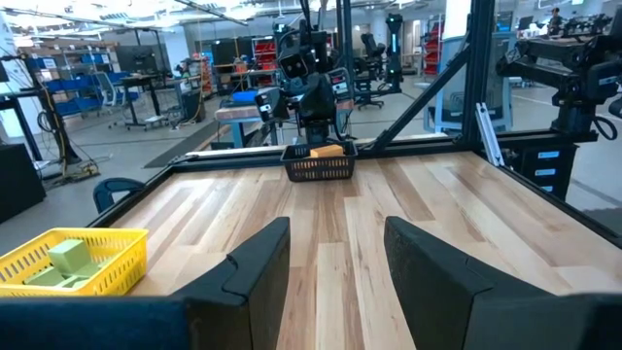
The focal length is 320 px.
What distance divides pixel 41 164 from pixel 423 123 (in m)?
4.307

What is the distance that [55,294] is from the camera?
0.314 m

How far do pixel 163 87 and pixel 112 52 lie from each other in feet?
2.576

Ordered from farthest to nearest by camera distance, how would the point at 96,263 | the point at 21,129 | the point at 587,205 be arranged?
the point at 21,129 > the point at 587,205 > the point at 96,263

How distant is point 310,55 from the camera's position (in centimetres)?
56.0

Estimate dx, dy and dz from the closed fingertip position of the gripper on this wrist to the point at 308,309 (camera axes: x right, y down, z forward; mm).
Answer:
(-15, 121, 224)

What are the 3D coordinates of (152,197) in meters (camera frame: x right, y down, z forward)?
(-0.342, 0.043, 0.665)

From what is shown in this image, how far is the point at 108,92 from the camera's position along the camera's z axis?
4.333m

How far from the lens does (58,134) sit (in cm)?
361.0

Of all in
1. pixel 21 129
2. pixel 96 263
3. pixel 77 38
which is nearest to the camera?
pixel 96 263

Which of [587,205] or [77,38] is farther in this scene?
[77,38]

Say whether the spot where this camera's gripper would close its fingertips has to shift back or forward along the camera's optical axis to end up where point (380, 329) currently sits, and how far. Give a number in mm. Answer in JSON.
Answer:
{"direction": "forward", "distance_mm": 192}

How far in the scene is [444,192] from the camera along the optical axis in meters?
0.567

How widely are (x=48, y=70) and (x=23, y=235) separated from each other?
8.334 feet

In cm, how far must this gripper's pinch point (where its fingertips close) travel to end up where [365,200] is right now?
46.1

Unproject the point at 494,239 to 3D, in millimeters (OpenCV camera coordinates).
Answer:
(242, 83, 417)

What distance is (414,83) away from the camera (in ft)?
13.644

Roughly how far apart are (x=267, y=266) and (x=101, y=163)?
13.930ft

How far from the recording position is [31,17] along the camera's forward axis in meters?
3.728

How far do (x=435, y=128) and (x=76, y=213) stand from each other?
3096 millimetres

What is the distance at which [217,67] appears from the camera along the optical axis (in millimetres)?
4455

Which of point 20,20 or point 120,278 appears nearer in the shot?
point 120,278

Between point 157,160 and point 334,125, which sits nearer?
point 334,125

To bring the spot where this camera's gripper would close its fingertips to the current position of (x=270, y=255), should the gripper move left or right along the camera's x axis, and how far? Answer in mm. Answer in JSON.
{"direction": "left", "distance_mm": 20}

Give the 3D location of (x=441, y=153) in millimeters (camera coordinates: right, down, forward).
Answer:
(312, -60, 763)

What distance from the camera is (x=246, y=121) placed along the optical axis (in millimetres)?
1878

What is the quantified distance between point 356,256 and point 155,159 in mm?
3483
